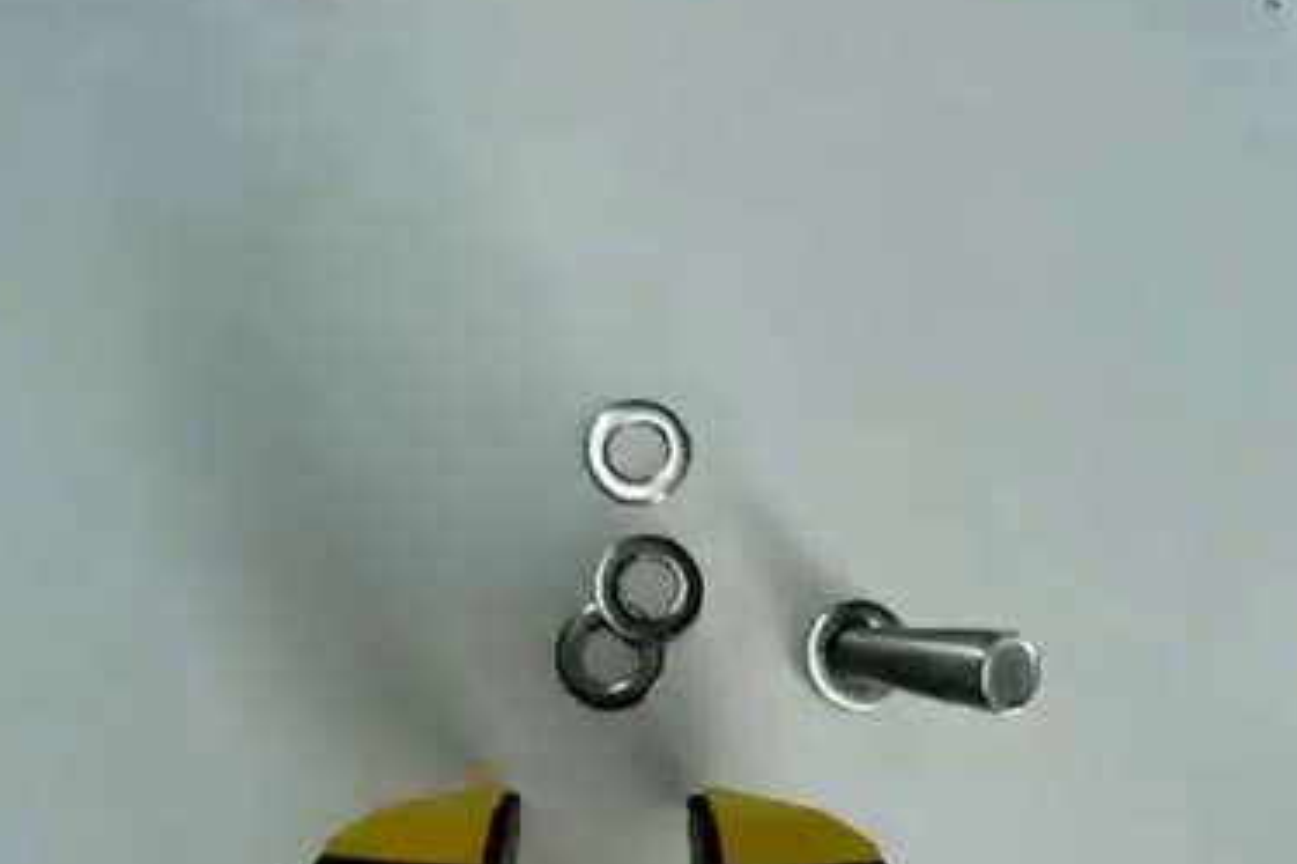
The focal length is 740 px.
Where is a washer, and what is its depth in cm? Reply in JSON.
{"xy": [632, 414], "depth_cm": 13.4}
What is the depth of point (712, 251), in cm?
14.0
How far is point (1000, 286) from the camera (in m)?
0.14
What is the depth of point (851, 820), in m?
0.12
